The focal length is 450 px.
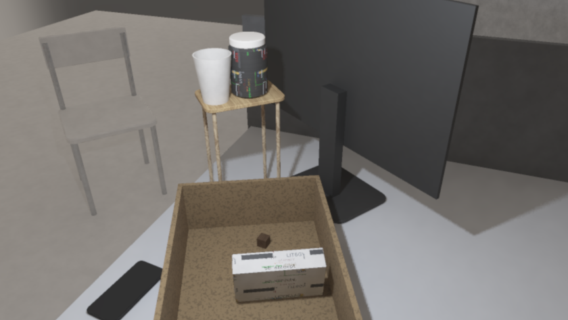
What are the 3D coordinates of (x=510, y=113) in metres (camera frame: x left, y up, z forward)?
(-0.567, 0.117, 1.131)

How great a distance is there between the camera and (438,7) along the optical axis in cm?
72.4

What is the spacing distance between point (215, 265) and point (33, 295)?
1.431 meters

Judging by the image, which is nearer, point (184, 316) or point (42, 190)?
point (184, 316)

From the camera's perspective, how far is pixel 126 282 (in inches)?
34.18

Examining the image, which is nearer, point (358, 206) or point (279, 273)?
point (279, 273)

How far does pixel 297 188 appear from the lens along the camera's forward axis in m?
0.981

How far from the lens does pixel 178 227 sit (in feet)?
2.839

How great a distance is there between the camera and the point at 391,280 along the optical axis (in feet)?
2.879

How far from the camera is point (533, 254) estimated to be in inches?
36.81

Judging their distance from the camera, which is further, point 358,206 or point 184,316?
point 358,206

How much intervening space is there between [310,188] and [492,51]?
1.813 feet

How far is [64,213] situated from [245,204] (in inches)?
71.15

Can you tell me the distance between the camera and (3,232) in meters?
2.293

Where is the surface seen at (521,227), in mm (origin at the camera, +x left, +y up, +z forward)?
(-530, -151, 1009)

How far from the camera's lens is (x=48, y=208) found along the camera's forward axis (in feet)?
8.085

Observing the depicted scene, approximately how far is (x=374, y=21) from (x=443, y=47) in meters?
0.160
